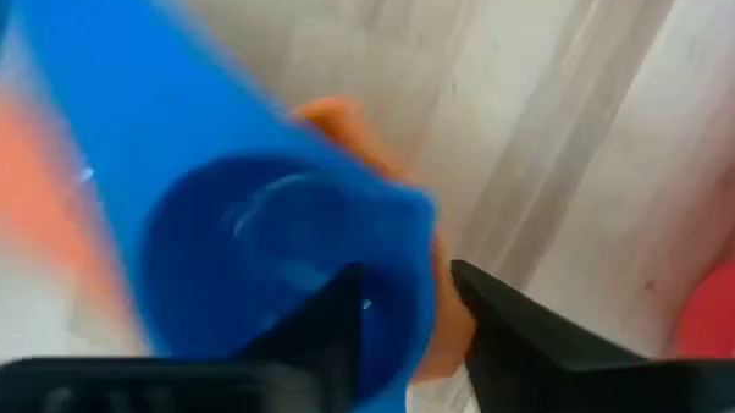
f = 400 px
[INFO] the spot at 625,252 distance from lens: 11.6 cm.
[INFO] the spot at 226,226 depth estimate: 11.8 cm.
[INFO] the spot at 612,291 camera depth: 11.8 cm.
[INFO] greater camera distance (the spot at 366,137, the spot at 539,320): The spot at 366,137.
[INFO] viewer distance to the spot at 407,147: 11.8 cm.
